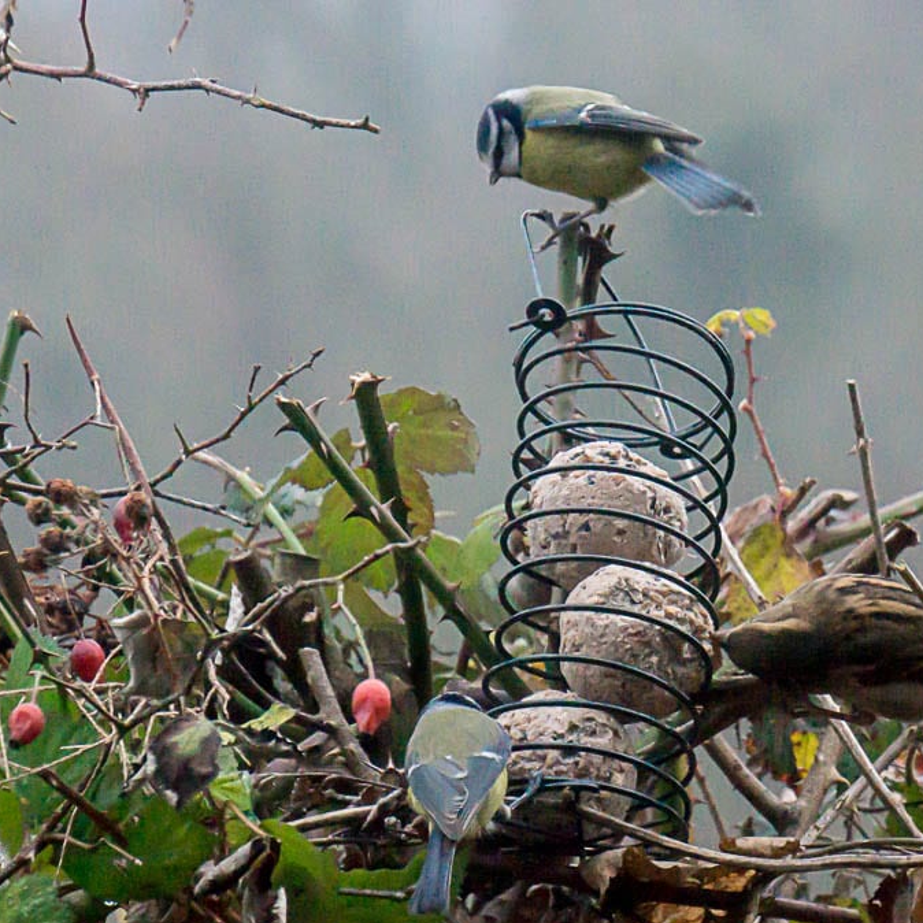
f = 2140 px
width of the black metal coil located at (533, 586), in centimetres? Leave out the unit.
8.3
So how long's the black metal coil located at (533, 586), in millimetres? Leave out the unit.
212
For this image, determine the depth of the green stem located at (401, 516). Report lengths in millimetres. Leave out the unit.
797
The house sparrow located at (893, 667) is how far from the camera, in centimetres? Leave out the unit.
74.7
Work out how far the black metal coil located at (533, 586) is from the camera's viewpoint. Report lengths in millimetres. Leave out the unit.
832
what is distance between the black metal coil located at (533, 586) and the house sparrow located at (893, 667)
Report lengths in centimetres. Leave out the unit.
15.4
